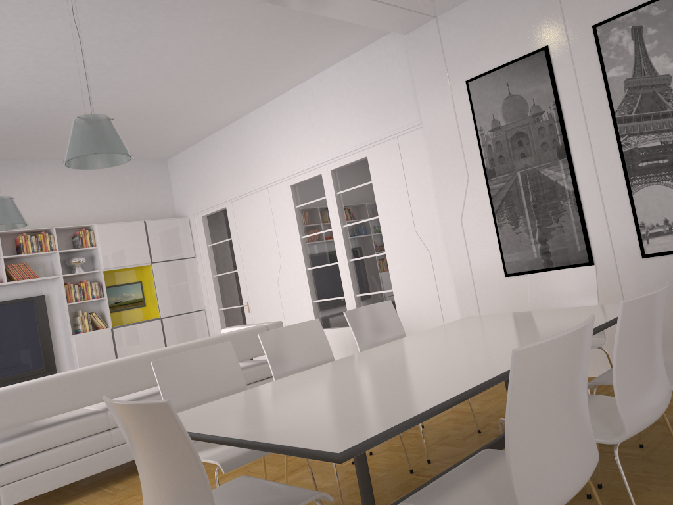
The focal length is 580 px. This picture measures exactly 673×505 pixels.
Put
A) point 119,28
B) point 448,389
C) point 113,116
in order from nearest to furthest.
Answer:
point 448,389 < point 119,28 < point 113,116

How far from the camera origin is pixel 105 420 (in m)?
4.15

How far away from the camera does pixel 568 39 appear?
178 inches

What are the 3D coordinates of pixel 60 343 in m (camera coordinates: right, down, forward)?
(-3.74, 1.40, 7.88)

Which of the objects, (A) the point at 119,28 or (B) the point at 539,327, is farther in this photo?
(A) the point at 119,28

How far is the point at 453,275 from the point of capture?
5.50 metres

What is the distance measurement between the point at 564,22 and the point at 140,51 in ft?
12.0

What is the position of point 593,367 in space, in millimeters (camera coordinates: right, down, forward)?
(2044, 1013, 4628)

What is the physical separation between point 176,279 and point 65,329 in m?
1.71

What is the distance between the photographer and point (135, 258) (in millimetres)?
8483

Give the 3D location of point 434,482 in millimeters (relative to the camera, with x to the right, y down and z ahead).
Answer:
(312, 773, 1863)

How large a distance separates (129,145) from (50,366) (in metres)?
3.18

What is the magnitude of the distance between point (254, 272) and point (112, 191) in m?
2.65

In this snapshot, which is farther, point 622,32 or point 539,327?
point 622,32

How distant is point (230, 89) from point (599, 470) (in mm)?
5516

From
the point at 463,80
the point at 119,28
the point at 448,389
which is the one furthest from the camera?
the point at 463,80

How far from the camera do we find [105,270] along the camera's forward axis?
322 inches

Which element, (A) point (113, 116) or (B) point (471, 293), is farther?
(A) point (113, 116)

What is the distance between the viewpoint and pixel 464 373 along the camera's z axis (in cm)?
222

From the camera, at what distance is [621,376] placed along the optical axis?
1968mm

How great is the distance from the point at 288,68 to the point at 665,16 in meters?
3.71

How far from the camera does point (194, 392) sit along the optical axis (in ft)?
9.80

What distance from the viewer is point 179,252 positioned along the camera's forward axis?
29.4 feet
